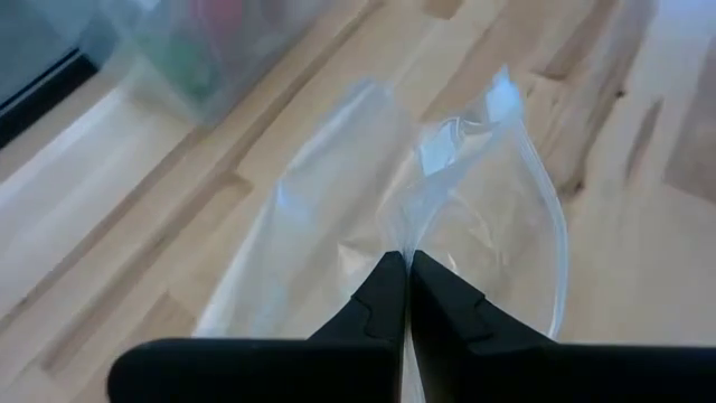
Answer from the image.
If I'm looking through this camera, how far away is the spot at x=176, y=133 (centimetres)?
32.7 centimetres

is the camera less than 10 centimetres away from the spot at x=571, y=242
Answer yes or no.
No

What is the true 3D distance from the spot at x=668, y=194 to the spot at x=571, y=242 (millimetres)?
91 millimetres

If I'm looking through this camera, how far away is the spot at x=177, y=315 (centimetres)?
25.4 centimetres

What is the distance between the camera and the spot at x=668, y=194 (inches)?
10.8 inches

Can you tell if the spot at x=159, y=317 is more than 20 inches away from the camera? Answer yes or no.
No

